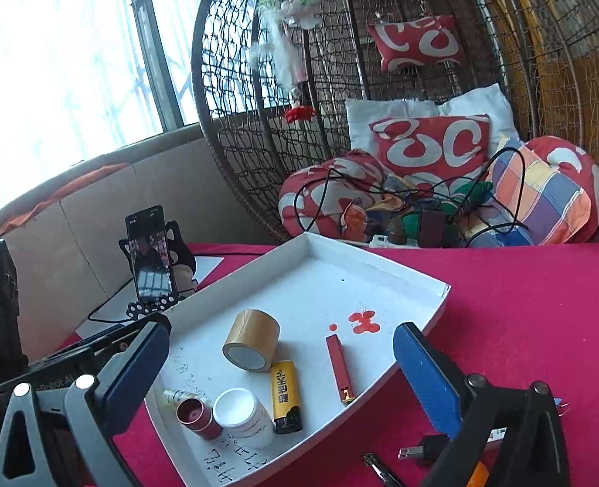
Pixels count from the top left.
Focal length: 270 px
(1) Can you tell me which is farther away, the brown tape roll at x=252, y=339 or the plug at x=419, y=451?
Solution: brown tape roll
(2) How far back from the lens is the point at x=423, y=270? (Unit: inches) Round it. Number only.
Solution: 13
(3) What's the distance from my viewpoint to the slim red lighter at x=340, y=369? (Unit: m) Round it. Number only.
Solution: 0.23
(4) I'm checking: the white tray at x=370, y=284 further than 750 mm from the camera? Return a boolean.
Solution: false
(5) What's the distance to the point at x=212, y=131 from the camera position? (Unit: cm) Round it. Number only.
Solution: 51
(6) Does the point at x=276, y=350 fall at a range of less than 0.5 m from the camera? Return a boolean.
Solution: true
